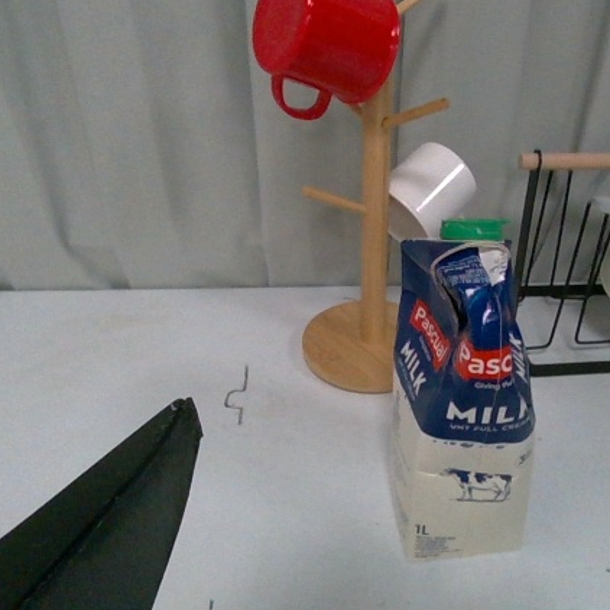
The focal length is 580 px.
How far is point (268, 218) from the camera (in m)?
0.54
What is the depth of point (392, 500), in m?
0.39
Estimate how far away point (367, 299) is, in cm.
48.6
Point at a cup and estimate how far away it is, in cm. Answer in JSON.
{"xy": [324, 32], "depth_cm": 33.2}
